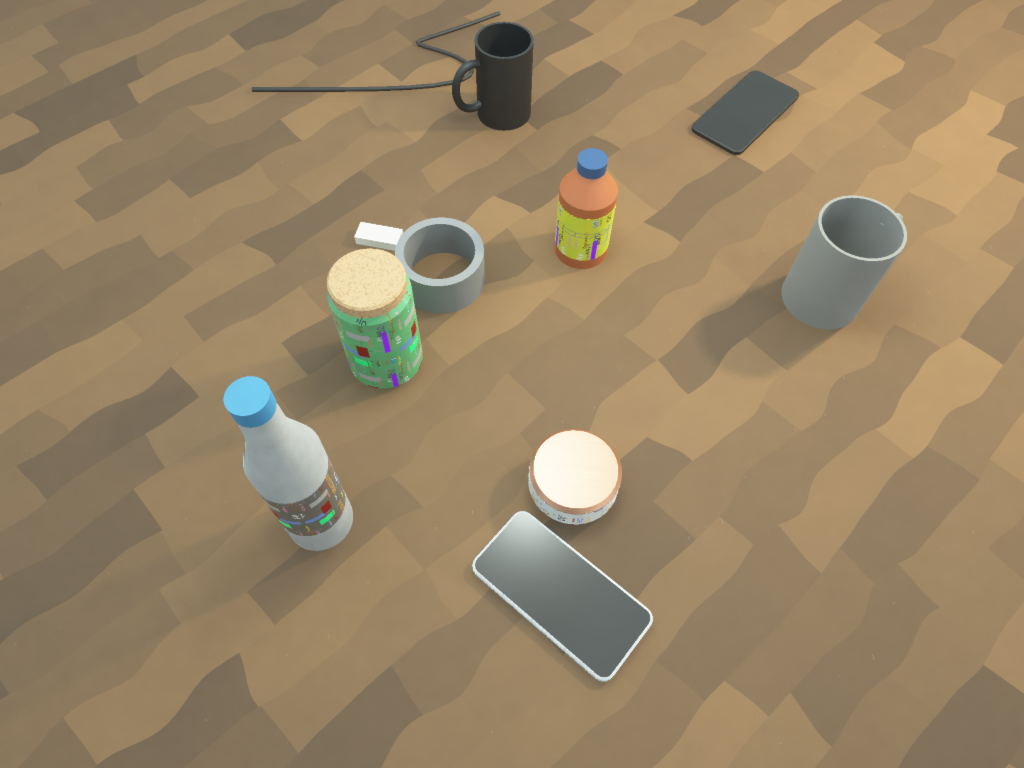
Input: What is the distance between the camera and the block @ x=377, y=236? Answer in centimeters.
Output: 85.3 cm
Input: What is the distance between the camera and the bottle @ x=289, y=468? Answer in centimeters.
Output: 54.9 cm
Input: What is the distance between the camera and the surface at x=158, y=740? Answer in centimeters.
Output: 59.9 cm
